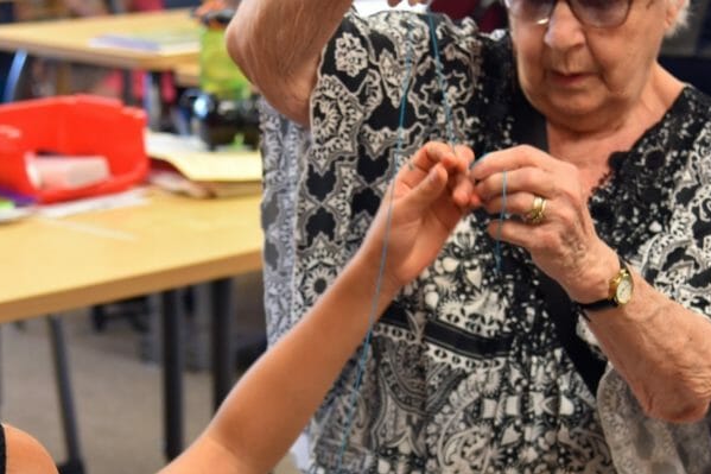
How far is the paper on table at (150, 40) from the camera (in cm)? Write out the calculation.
Opposite edges: (88, 42), (199, 42)
True span: about 29.1 cm
Span in pixels = 199 - 88 = 111 px
Focal length: about 1610 px
Depth = focal length * true span / span in pixels = 1610 * 29.1 / 111 = 422.1 cm
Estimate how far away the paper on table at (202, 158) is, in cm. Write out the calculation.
Opposite edges: (146, 149), (262, 173)
True span: about 20.9 cm
Span in pixels = sqrt((262 - 146)^2 + (173 - 149)^2) = 118 px
Depth = focal length * true span / span in pixels = 1610 * 20.9 / 118 = 285.2 cm
